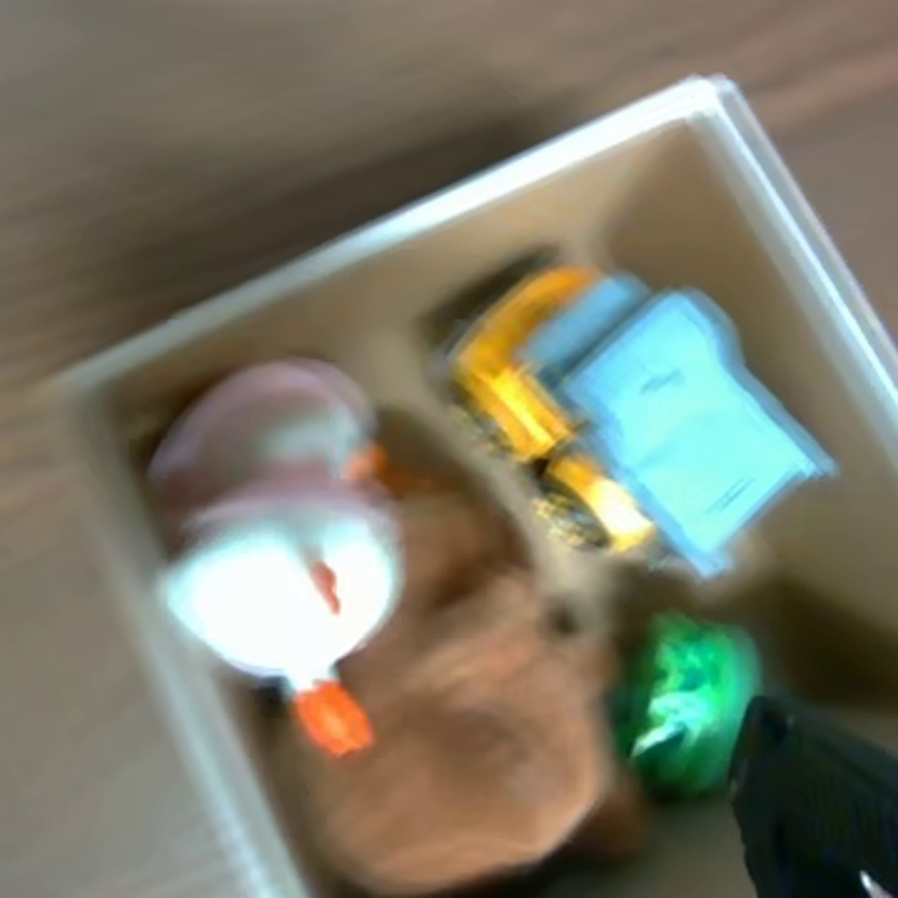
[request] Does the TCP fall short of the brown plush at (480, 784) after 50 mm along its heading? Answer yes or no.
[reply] yes
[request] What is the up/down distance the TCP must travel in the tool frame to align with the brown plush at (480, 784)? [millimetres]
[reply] 95 mm down
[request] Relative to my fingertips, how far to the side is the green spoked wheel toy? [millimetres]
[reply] 112 mm to the right
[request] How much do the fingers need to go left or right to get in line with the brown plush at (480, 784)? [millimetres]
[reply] 38 mm to the right
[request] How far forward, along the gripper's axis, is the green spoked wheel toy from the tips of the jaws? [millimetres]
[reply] about 125 mm
